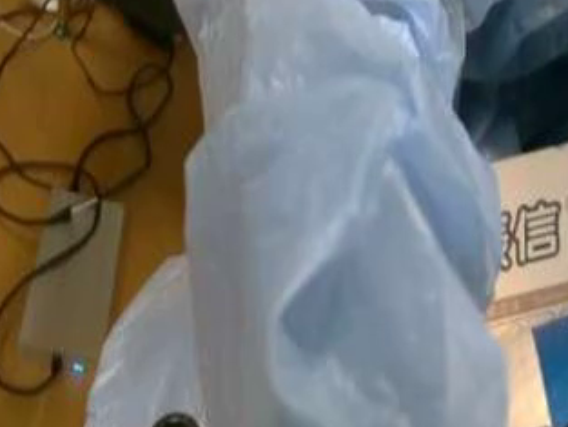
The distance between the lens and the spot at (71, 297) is 1030 mm.
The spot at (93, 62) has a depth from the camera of 1342 mm.
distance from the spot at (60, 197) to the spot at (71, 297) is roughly 171 mm
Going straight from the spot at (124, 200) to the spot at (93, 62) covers 293 mm.
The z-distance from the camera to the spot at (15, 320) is 1009 mm.
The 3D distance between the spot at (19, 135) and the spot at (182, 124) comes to 335 mm.
